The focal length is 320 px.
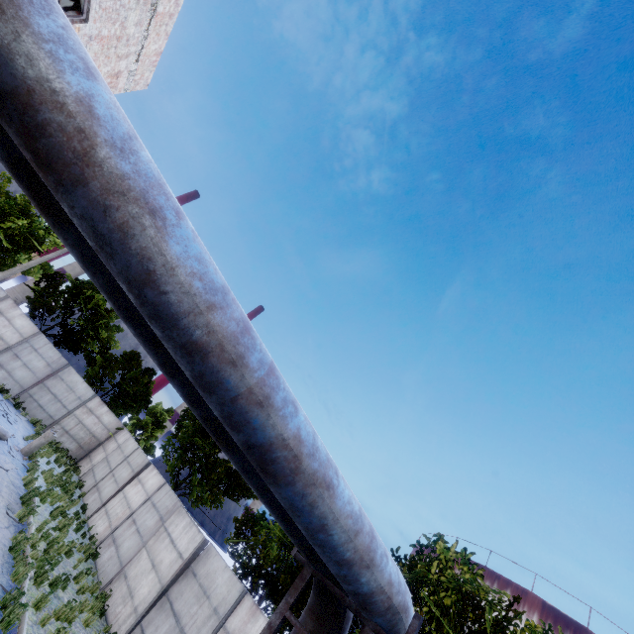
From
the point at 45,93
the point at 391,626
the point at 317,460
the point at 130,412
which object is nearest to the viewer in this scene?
the point at 45,93

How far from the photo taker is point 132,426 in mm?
26156

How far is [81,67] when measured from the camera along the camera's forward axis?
64.3 inches

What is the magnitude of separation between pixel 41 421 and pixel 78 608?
56.0ft

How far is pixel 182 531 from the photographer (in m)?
12.6

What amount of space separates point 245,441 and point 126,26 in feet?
43.5

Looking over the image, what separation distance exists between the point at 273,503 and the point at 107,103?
12.0 ft

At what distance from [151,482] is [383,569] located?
1791 centimetres

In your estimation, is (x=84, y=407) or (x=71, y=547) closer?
(x=71, y=547)

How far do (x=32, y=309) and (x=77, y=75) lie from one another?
34630 mm

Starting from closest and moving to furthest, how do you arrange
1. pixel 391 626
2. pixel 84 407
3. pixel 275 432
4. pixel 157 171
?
pixel 157 171 < pixel 275 432 < pixel 391 626 < pixel 84 407

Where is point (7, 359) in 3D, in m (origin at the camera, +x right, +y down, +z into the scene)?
(-20.52, 2.79, 21.02)

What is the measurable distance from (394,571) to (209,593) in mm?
10208

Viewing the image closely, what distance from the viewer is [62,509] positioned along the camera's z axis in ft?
47.6

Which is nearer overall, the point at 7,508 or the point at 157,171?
the point at 157,171

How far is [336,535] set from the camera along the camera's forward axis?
2732 mm

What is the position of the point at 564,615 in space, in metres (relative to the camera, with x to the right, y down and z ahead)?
(38.86, 46.96, 49.84)

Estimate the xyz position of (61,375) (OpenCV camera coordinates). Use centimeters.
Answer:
(-1829, 423, 2273)

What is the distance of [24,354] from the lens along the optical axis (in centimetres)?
2158

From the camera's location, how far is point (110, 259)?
72.1 inches

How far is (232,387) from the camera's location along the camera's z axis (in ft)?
7.05

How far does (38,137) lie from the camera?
1575 millimetres

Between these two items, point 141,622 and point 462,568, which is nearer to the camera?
point 462,568
